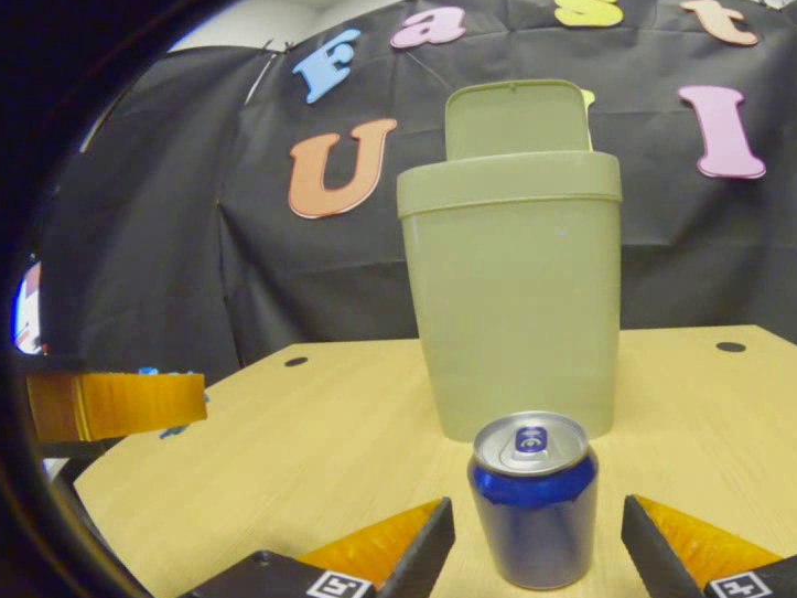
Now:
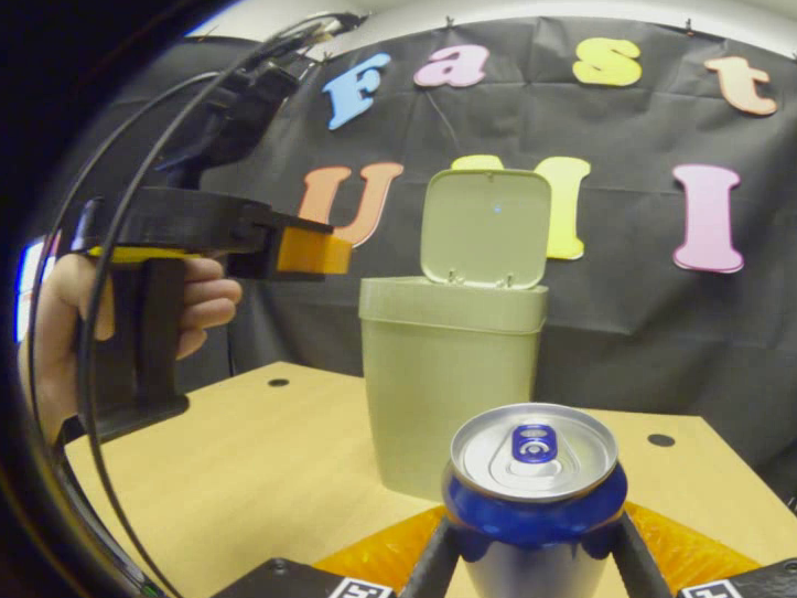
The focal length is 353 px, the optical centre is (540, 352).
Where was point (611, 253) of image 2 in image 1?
[634, 170]
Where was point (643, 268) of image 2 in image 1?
[669, 181]
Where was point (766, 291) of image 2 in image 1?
[791, 197]
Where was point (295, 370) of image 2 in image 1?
[313, 347]
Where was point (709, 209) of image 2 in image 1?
[721, 122]
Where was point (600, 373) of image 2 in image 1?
[647, 294]
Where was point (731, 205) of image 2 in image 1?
[741, 119]
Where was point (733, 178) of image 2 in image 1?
[737, 95]
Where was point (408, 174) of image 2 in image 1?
[403, 126]
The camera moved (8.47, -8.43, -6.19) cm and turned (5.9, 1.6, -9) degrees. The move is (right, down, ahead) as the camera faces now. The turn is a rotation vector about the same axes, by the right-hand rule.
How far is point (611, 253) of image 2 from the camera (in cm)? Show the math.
Match in image 1: (634, 170)
Lens distortion: too large to triangulate
Depth ≈ 75.9 cm
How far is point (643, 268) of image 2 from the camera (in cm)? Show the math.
Match in image 1: (669, 181)
Lens distortion: too large to triangulate
Depth ≈ 74.6 cm
